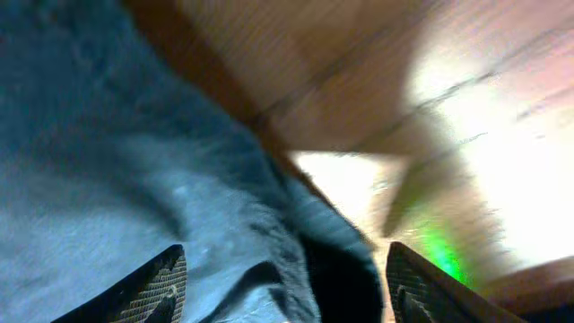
With depth held fixed, what translation aligns the gripper with the cloth at column 134, row 161? I need it in m. Use a full sentence.
=> The in-plane displacement between the gripper axis and the cloth at column 134, row 161 amounts to 0.042 m to the left and 0.037 m up.
